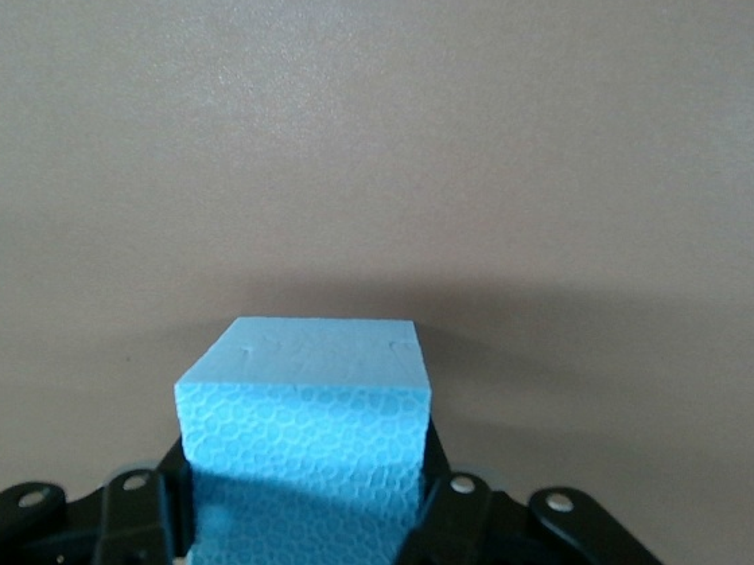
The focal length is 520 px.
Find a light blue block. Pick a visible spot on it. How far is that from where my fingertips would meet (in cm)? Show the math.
Where the fingertips would meet: at (317, 435), depth ~ 16.4 cm
Light blue block: at (304, 412), depth ~ 12.1 cm
Forward = object depth - fingertip depth = 12.1 - 16.4 = -4.3 cm
Right of the fingertips ~ 0.0 cm
Down from the fingertips ~ -2.1 cm
Distance = sqrt(forward**2 + right**2 + down**2) = sqrt((-4.3)**2 + 0.0**2 + (-2.1)**2) = 4.8 cm
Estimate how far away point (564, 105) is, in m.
0.165
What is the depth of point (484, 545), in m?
0.097
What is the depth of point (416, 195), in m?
0.170
